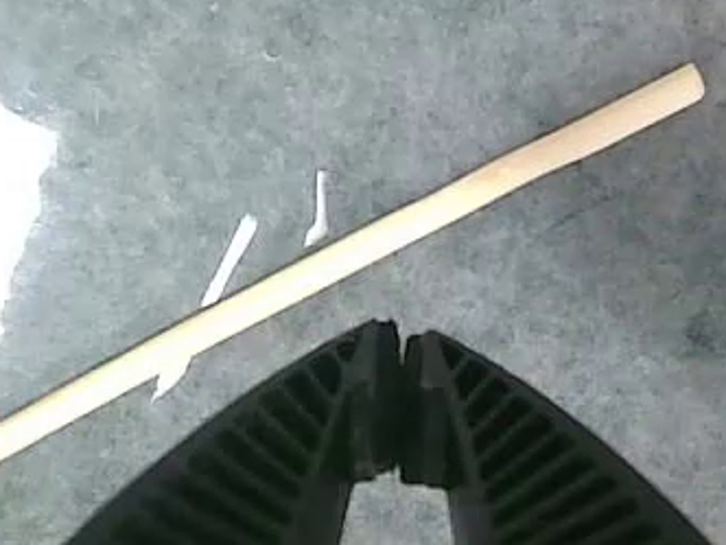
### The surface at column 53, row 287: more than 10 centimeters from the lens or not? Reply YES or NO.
YES

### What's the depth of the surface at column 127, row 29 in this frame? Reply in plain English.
I'd say 16 centimeters.

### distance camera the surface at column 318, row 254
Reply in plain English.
Somewhere near 17 centimeters.

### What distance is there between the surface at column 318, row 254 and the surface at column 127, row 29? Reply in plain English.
Roughly 5 centimeters in a straight line.

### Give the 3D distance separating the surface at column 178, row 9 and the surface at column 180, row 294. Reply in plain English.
Approximately 5 centimeters.

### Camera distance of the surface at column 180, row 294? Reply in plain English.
About 17 centimeters from the camera.

